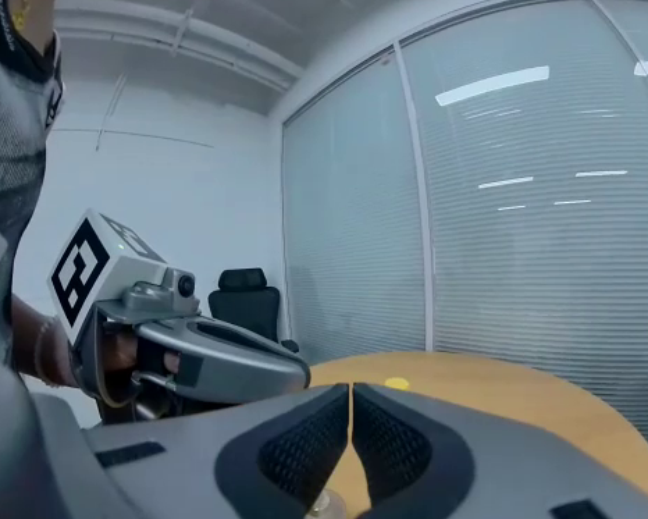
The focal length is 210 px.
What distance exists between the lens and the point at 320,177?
131.2cm

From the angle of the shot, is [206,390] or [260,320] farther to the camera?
[260,320]

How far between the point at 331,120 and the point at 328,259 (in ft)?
2.966

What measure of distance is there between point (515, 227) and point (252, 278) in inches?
61.71

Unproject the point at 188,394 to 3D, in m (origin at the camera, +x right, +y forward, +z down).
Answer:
(-0.076, 0.093, 0.071)

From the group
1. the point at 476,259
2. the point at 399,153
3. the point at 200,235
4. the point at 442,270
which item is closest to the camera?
the point at 476,259

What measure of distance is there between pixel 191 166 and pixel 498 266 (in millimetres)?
1996

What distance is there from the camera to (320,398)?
8.7cm

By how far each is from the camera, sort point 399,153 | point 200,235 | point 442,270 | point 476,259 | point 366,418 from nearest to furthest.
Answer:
point 366,418
point 476,259
point 442,270
point 399,153
point 200,235

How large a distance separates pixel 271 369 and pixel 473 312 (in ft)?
2.779

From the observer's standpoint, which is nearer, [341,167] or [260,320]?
[341,167]

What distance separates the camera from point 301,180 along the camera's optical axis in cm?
145.4

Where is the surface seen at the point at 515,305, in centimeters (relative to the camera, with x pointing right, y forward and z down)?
(68.6, 56.9, 15.6)

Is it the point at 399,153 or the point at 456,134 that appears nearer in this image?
the point at 456,134

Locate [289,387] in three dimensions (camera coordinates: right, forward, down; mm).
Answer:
(-21, 111, 74)

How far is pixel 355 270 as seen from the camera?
110.9 cm

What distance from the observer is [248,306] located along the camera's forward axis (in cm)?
145.8

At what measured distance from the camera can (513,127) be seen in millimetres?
549

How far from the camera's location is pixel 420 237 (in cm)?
84.8

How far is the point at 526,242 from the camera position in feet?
1.797

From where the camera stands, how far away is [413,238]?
87.4 centimetres

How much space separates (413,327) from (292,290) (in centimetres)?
91.9

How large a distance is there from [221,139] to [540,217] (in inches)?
83.50
